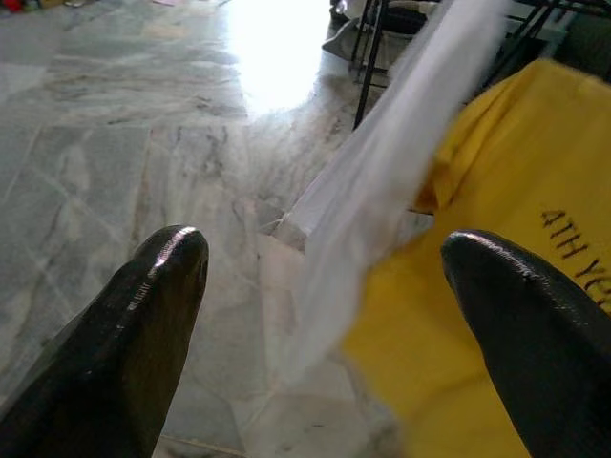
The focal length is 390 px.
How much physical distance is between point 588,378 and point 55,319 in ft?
3.011

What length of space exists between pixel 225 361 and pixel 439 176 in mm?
588

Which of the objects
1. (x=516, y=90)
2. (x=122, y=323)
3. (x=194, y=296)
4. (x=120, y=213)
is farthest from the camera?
(x=120, y=213)

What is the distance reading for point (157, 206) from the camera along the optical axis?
0.986 metres

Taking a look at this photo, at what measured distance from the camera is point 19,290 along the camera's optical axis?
2.615ft

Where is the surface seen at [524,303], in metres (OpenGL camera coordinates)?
(0.040, -0.014, -0.072)

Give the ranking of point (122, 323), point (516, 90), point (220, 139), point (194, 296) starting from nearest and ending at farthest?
1. point (122, 323)
2. point (194, 296)
3. point (516, 90)
4. point (220, 139)

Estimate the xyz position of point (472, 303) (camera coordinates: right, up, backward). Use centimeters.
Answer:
(3.8, -1.8, -9.1)

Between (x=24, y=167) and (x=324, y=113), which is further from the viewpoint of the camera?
(x=324, y=113)

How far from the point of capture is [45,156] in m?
1.026

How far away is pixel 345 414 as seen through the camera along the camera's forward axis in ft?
2.522

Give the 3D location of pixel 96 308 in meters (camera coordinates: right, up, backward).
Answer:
(-0.036, -0.013, -0.064)

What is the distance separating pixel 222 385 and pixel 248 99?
968mm

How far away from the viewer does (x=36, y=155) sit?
3.365 feet

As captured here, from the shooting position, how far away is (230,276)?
35.46 inches

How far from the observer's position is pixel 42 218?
35.71 inches

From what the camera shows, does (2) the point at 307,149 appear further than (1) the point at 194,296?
Yes

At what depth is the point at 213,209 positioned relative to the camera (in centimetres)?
101.6

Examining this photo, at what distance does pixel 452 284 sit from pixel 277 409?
0.731 meters

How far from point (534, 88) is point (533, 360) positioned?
1.101 feet

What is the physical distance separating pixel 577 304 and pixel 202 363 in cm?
79.2

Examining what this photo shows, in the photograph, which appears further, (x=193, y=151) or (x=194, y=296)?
(x=193, y=151)

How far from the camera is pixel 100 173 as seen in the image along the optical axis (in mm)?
1024
